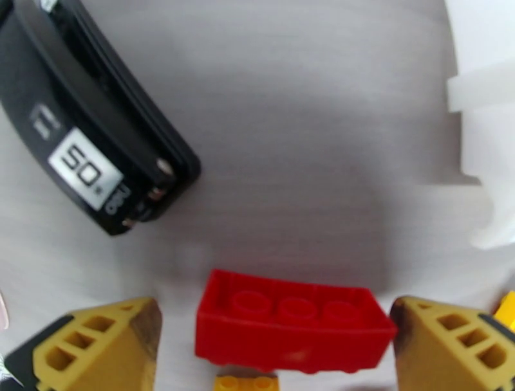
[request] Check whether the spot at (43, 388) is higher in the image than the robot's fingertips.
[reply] no
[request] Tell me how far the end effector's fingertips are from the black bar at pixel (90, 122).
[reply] 8.7 centimetres
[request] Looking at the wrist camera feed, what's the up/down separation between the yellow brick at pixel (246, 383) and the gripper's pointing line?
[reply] 4.5 centimetres down
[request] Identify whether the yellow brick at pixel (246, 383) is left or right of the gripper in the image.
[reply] left
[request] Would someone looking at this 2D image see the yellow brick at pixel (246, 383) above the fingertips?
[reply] no
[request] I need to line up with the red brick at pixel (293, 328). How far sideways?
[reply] 0.4 centimetres right
